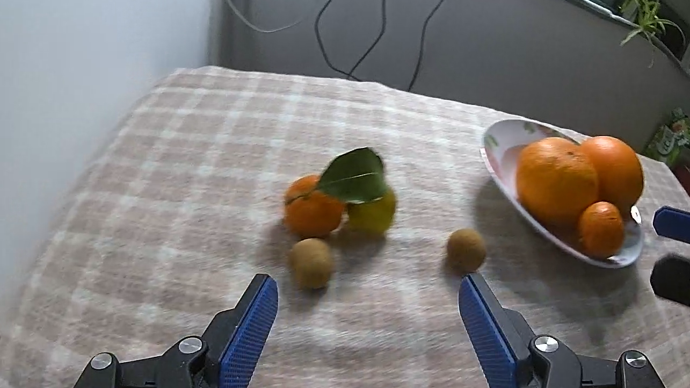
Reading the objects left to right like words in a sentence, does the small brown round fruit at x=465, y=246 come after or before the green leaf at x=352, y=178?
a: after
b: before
a
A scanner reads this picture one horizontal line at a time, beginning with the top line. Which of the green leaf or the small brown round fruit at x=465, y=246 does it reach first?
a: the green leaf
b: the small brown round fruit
a
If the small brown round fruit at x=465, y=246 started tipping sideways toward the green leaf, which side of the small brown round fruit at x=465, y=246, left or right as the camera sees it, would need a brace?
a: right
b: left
b
